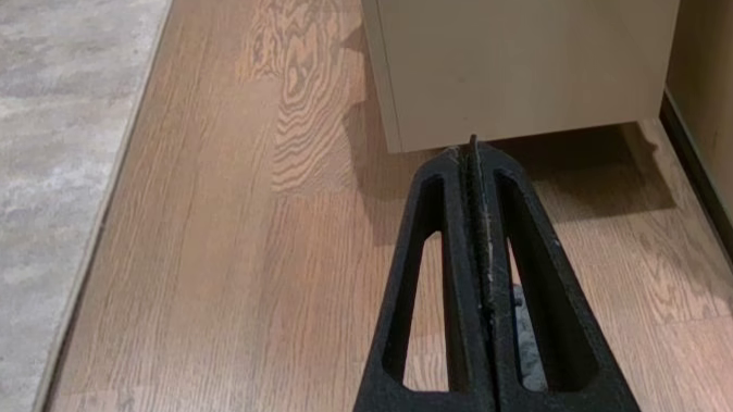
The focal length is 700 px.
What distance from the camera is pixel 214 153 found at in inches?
47.24

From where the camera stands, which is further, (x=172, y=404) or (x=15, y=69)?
(x=15, y=69)

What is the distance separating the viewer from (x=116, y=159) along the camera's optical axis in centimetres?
122.0

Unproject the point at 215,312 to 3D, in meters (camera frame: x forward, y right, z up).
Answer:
(0.974, -0.206, -0.143)

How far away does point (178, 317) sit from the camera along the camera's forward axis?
979 millimetres

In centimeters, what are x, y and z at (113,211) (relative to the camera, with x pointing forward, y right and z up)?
(114.2, -40.3, -0.6)

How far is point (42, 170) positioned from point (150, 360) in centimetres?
47.9

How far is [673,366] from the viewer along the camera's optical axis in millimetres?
810

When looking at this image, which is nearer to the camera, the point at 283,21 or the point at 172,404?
the point at 172,404

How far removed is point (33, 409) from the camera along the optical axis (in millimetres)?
907

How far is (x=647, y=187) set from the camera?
0.998 metres

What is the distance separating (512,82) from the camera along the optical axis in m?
0.895

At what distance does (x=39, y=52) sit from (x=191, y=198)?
0.618m

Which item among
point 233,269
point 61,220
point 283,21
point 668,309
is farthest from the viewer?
point 283,21

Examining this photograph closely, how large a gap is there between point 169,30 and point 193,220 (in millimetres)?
564

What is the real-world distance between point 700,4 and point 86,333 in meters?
0.938

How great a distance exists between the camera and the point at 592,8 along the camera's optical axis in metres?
0.826

